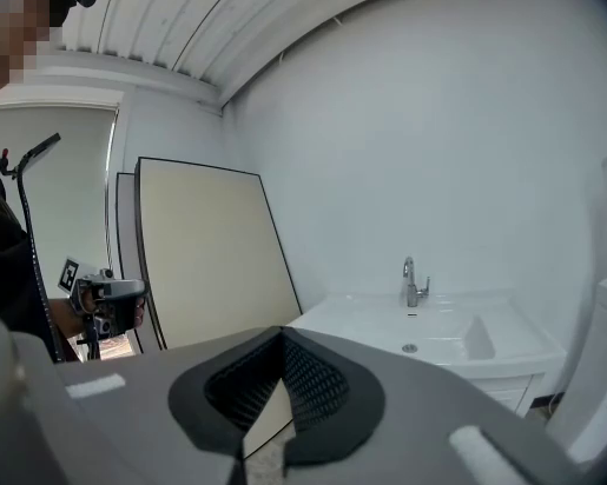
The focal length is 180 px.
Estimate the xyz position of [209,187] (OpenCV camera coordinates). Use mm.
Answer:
(-594, -350, 1011)

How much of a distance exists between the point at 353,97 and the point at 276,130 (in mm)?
628

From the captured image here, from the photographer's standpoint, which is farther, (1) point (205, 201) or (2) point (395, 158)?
(1) point (205, 201)

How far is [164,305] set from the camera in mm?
648

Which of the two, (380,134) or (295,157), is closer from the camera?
(380,134)

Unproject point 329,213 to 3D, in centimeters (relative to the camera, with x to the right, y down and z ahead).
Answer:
(16.2, -17.9, 109.4)

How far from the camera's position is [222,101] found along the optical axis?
57.22 inches

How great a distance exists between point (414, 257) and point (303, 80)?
1.42m

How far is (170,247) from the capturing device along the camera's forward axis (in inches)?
29.34

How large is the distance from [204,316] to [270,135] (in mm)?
1362

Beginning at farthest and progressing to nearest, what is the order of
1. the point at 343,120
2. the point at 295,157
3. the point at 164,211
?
the point at 295,157
the point at 343,120
the point at 164,211

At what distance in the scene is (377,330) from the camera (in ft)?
2.20

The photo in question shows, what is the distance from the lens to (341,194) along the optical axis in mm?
1038

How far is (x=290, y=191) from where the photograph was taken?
1245 millimetres

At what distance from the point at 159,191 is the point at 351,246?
1.13 metres

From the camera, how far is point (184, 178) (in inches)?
35.17

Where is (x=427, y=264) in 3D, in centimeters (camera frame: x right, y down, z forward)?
(62.5, 10.9, 80.7)

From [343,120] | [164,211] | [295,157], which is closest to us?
[164,211]

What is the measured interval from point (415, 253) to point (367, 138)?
68.0 centimetres

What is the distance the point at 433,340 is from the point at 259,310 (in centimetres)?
89.7

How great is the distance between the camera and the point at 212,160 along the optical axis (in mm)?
1471

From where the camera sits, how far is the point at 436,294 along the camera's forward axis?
30.87 inches

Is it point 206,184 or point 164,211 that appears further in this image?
point 206,184
